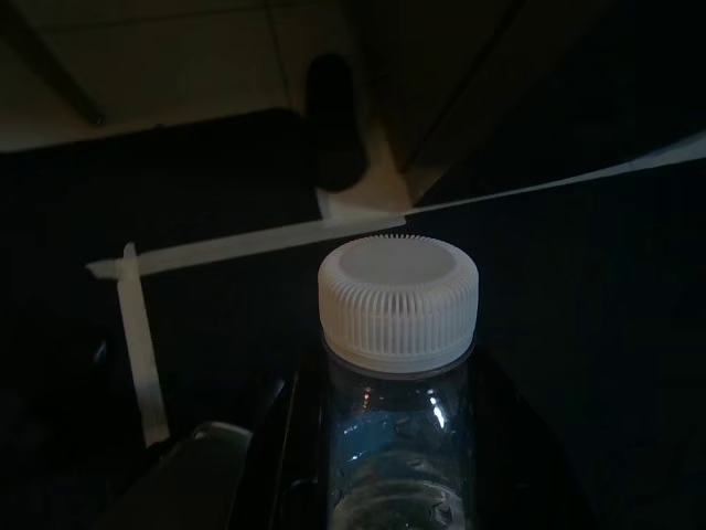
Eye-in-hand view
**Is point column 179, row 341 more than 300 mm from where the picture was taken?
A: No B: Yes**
B

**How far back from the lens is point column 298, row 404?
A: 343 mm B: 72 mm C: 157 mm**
B

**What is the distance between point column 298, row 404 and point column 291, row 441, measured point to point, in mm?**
6 mm

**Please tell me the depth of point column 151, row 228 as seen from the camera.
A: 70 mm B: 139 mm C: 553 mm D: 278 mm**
C

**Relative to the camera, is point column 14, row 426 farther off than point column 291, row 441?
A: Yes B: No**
A

